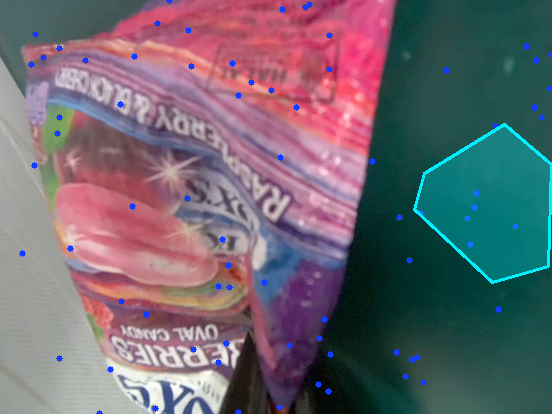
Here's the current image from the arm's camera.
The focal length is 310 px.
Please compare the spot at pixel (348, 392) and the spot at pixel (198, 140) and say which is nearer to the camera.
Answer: spot at pixel (198, 140)
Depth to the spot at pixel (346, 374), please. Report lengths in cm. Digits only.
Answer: 10.4
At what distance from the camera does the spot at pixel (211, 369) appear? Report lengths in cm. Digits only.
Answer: 11.2
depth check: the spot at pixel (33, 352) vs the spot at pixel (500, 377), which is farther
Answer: spot at pixel (33, 352)
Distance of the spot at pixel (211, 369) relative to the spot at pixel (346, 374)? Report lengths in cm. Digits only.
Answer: 4.4
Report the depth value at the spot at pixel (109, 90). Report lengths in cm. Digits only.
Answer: 7.1
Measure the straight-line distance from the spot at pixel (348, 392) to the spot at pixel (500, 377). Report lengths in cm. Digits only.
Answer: 4.8
